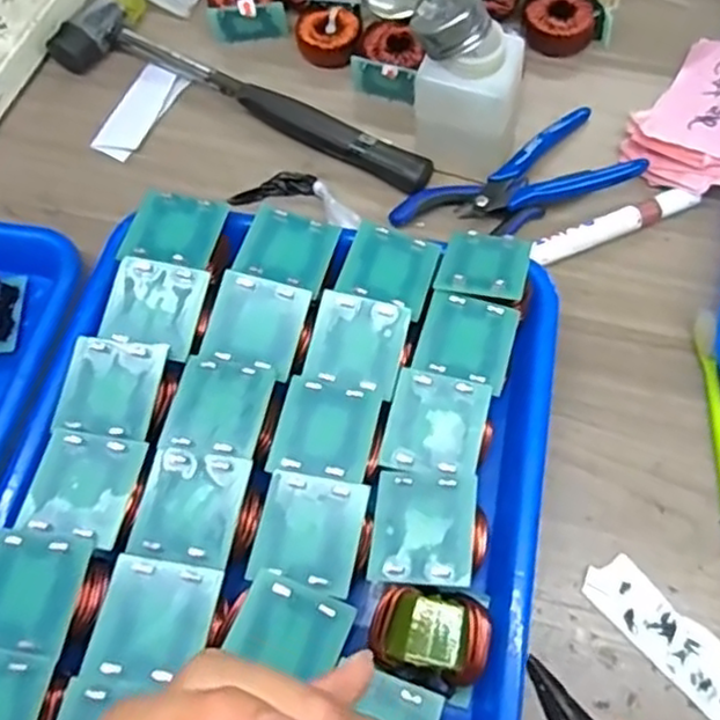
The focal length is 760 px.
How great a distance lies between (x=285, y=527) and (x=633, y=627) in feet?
0.56

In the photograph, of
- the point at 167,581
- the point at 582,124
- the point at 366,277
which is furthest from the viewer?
the point at 582,124

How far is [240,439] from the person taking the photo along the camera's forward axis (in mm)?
365

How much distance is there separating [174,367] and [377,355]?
0.324ft

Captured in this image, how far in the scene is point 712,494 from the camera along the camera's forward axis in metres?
0.38

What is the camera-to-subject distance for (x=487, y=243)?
39.8cm

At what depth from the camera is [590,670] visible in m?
0.36

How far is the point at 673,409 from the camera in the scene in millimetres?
395

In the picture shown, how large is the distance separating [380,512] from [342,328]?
3.54 inches

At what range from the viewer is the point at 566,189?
1.432ft

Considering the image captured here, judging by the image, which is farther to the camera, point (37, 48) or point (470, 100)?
point (37, 48)

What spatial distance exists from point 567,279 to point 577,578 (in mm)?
167

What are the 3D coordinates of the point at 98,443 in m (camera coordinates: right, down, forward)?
(-0.116, 0.036, 0.369)

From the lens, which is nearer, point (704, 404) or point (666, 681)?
point (666, 681)

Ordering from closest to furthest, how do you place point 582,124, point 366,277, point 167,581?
point 167,581 → point 366,277 → point 582,124

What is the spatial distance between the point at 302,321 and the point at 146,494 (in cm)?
10.5

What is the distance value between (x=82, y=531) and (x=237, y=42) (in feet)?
1.12

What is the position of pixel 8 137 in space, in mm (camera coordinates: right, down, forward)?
(-227, -148, 514)

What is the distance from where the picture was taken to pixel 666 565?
0.37 m

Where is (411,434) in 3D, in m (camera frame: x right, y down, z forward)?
(0.025, 0.034, 0.361)

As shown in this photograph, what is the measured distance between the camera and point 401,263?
395 millimetres

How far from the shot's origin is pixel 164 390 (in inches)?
14.99

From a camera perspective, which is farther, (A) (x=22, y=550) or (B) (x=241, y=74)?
(B) (x=241, y=74)
